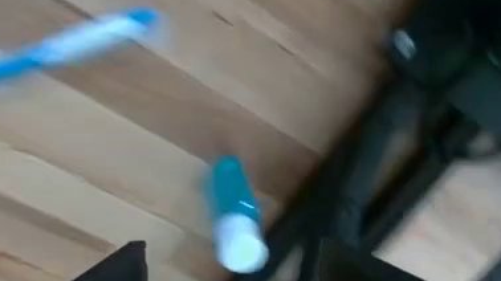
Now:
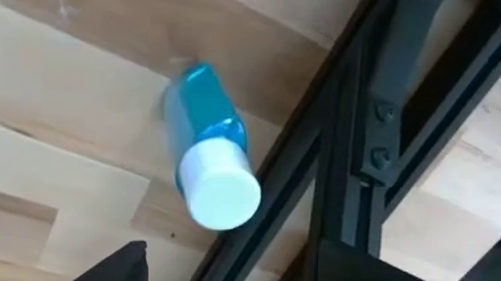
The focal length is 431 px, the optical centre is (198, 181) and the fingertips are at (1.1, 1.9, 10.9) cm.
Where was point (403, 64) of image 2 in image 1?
[365, 177]
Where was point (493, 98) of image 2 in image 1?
[440, 202]
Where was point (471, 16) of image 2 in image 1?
[416, 147]
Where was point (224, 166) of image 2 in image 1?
[243, 234]
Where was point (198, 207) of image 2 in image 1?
[222, 255]
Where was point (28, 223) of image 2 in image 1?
[91, 252]
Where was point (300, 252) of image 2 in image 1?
out of view
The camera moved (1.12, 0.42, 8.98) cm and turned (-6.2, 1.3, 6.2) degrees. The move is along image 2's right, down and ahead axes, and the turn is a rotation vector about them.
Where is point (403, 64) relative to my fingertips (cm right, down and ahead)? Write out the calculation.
Match in image 1: (365, 177)
Lens distortion: small
Corrected for the turn = (365, 177) rotated by (6.2, -1.3, -6.2) degrees = (351, 113)
Disparity in x = 351 - 403 = -52 px
Pixels from centre = 351 - 198 = 153 px
Depth = (focal length · move right - pixels from centre · move ahead) / disparity = (431 · 1.12 - 153 · 8.98) / (-52) = (482.72 - 1373.94) / (-52) = -891.22 / (-52) = 17.1 cm
Right of the camera = (x - centre x) · depth / focal length = (403 - 198) · 17.1 / 431 = 8.1 cm
Down from the camera = (y - centre y) · depth / focal length = (64 - 181) · 17.1 / 431 = -4.6 cm
Offset = (right, down, depth) - fingertips = (8.1, -4.6, 17.1) - (1.1, 1.9, 10.9) = (7.0, -6.5, 6.2) cm
Would the fingertips close on that exact spot? no
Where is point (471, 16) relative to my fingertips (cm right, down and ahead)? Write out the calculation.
Match in image 1: (416, 147)
Lens distortion: small
Corrected for the turn = (416, 147) rotated by (6.2, -1.3, -6.2) degrees = (400, 77)
Disparity in x = 400 - 471 = -71 px
Pixels from centre = 400 - 198 = 202 px
Depth = (focal length · move right - pixels from centre · move ahead) / disparity = (431 · 1.12 - 202 · 8.98) / (-71) = (482.72 - 1813.96) / (-71) = -1331.24 / (-71) = 18.7 cm
Right of the camera ≈ 12.0 cm
Down from the camera ≈ -7.3 cm
Offset = (right, down, depth) - fingertips = (12.0, -7.3, 18.7) - (1.1, 1.9, 10.9) = (10.9, -9.2, 7.8) cm
Would the fingertips close on that exact spot? no
